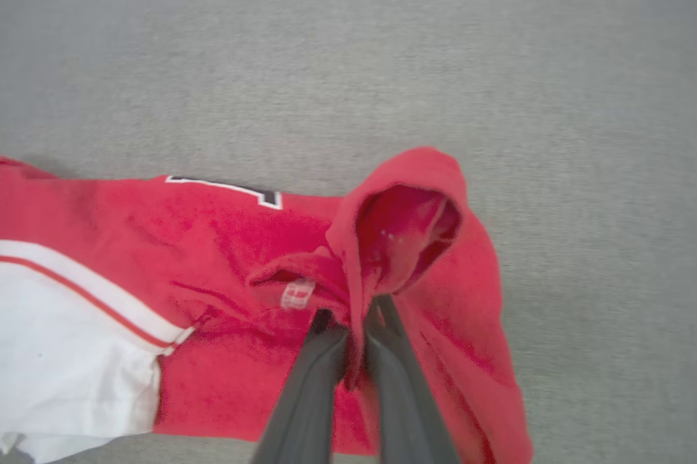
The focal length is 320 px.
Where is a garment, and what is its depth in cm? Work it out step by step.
Pixel: (138, 289)
Edge pixels: (233, 185), (235, 437)
Size in pixels = sqrt((235 - 233)^2 + (437 - 185)^2) = 252 px
Actual size: about 12.6 cm
Distance from the camera = focal length * actual size / size in pixels = 320 * 12.6 / 252 = 16.0 cm
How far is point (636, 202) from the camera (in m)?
0.175
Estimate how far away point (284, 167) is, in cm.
19.7
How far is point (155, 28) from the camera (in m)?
0.248
